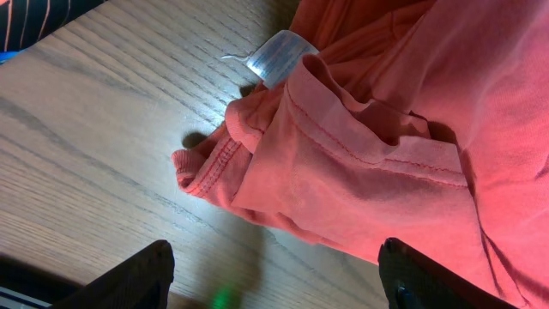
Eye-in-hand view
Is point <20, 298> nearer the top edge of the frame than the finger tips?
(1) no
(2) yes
(1)
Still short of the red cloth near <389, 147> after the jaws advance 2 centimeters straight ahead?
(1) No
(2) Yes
(2)
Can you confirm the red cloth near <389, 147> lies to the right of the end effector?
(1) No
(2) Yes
(2)
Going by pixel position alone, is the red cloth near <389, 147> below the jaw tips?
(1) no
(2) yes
(1)
